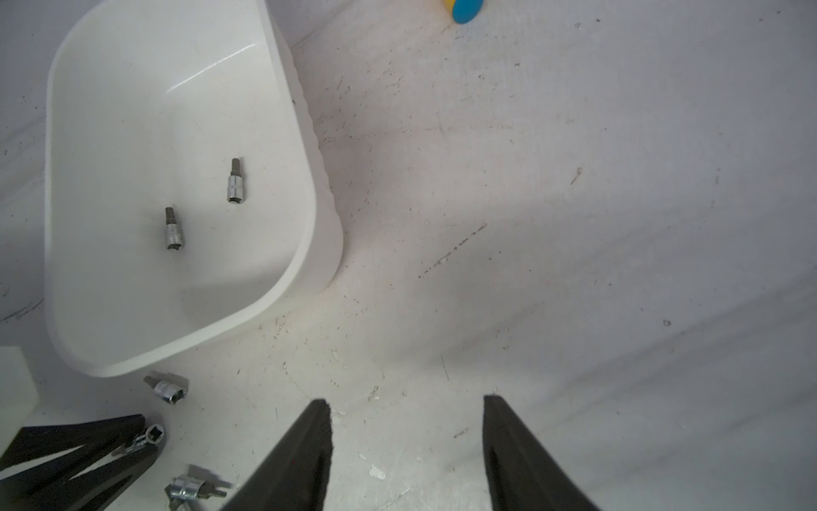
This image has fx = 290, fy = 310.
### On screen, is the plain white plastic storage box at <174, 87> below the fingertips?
no

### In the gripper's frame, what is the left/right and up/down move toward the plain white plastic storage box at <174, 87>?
208mm to the left, 94mm up

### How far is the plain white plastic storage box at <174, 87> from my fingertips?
320mm

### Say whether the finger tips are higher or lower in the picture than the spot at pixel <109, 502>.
higher

